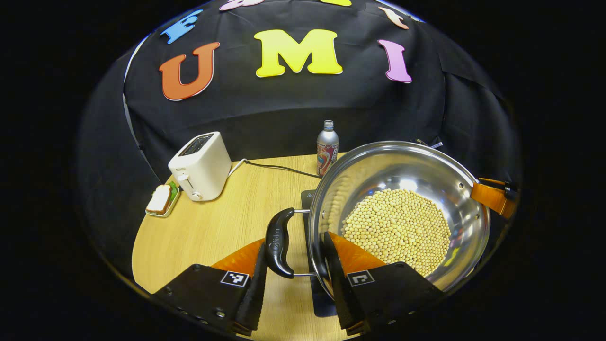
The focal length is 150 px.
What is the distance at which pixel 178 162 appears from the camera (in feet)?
0.993

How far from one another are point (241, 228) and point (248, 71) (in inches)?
23.57

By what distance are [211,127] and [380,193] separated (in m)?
0.651

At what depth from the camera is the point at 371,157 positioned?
193 millimetres

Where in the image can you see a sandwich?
(162, 201)

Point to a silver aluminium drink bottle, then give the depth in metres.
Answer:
(327, 147), 0.392 metres

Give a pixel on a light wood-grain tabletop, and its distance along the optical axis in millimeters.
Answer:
(213, 227), 316 millimeters

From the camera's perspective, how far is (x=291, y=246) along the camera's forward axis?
0.922ft

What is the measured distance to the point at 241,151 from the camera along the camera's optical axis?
0.635 meters

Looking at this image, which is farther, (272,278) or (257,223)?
(257,223)

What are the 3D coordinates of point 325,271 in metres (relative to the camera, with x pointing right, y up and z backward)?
(0.019, -0.089, -0.097)

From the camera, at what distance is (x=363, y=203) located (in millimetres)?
210

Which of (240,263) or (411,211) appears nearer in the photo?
(240,263)

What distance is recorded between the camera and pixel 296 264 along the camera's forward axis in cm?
24.7

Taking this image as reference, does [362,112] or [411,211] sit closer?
[411,211]

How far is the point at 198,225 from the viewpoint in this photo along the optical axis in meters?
0.314

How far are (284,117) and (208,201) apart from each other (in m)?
0.457

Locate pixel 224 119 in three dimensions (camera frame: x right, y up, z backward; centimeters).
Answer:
(-31.7, 25.4, -52.6)

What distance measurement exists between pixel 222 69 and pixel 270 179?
519 millimetres

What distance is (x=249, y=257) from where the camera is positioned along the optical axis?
95 millimetres

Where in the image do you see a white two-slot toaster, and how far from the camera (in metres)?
[201, 165], 0.329 metres
